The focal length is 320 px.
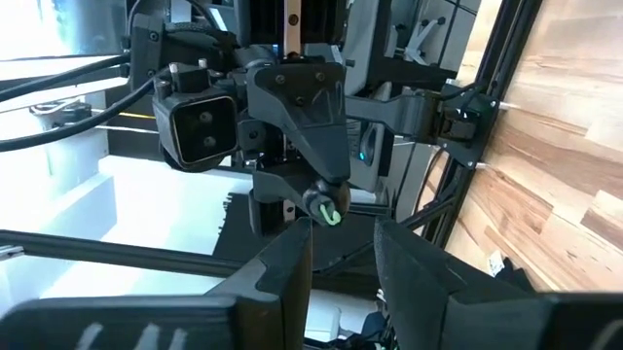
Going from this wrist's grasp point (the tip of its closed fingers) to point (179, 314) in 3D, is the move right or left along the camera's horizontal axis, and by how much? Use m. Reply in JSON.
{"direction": "left", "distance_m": 0.026}

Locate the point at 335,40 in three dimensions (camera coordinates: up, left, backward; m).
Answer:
(0.082, -0.010, -0.192)

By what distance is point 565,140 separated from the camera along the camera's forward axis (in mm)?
396

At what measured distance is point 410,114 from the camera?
0.53 m

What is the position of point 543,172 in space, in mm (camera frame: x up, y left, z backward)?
(3, -304, -422)

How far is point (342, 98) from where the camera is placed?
7.19 inches

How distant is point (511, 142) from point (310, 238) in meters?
0.51

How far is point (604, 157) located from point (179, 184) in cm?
375.6

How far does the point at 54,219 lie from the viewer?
2825mm

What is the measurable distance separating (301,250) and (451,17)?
304.5 centimetres

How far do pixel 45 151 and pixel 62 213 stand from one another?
0.58m

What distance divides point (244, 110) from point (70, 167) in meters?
3.74

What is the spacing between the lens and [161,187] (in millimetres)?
3568

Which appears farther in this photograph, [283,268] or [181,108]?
[181,108]

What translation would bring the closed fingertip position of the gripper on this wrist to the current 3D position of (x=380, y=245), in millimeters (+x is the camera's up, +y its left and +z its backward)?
(-3, -8, 13)

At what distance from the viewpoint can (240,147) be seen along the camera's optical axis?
8.73 inches

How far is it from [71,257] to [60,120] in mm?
2780

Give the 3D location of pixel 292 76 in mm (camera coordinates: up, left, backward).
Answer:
(56, 14, -178)

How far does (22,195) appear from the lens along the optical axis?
2651 millimetres

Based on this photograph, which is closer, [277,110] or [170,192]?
[277,110]

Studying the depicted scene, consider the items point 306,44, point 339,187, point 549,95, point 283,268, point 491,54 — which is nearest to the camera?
point 283,268

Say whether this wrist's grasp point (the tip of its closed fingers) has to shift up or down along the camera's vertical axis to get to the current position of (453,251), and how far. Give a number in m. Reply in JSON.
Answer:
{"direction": "down", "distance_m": 0.130}

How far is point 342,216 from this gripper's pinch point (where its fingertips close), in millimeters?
45

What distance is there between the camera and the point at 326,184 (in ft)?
0.50

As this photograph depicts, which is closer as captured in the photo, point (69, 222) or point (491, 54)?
point (491, 54)

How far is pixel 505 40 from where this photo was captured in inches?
20.39

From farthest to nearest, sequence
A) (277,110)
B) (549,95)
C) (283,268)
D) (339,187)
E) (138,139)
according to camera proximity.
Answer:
(138,139) > (549,95) > (277,110) > (339,187) > (283,268)
